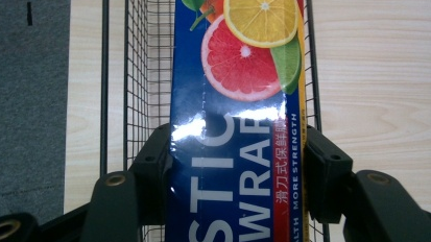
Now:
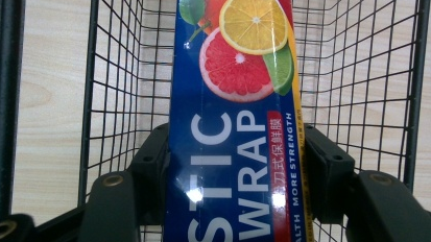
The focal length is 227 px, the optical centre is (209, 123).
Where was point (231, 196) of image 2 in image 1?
moved
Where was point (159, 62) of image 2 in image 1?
[161, 92]
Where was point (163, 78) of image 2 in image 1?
[165, 103]
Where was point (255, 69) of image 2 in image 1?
moved
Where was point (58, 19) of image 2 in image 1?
[91, 70]
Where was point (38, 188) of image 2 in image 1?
[81, 190]
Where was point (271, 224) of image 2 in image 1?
moved
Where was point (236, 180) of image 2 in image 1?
moved
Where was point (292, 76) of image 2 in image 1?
moved
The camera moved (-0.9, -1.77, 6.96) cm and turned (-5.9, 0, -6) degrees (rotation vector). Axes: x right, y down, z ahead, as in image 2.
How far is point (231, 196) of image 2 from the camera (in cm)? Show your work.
Same point in image 1: it moved, so can't triangulate
Depth by eye ≈ 6.4 cm
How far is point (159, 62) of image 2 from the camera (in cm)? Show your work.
Same point in image 1: (161, 92)
Lens distortion: small
Corrected for the turn = (161, 92) rotated by (5.9, 0, 6) degrees = (165, 63)
Disparity in x = 165 − 159 = 6 px, too small to triangulate
Depth by eye ≈ 16.9 cm
